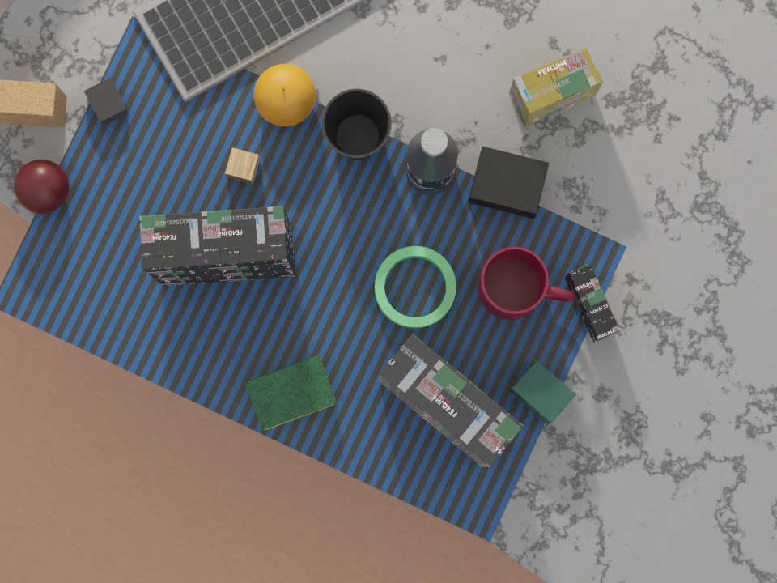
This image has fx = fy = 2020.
<question>Tell me: the block located at (106,101) or the spot at (106,580), which is nearer the camera?</question>
<answer>Depth-wise, of the block located at (106,101) and the spot at (106,580), the nearer is the block located at (106,101).</answer>
<question>Check whether the distance from the camera to the cube located at (242,165) is below 1 m. True or false?</question>
<answer>false</answer>
<question>Work out how far the spot at (429,119) is from the camera's viewpoint. [m]</question>
<answer>The range from the camera to the spot at (429,119) is 2.51 m.</answer>
<question>Depth estimate for the spot at (521,273), please. [m]</question>
<answer>Measured from the camera, the spot at (521,273) is 2.49 m away.</answer>
<question>I'd like the distance from the camera to the box located at (449,402). [m]</question>
<answer>Measured from the camera, the box located at (449,402) is 2.27 m away.</answer>
<question>Where along the depth axis is the spot at (357,38), counting from the camera in m?</question>
<answer>Looking through the camera, the spot at (357,38) is about 2.52 m away.</answer>
<question>What's the depth to the spot at (475,161) in m?</question>
<answer>Along the camera's viewing axis, the spot at (475,161) is 2.50 m out.</answer>
<question>At what distance from the camera does the spot at (396,404) appear in m?</question>
<answer>From where the picture was taken, the spot at (396,404) is about 2.48 m away.</answer>
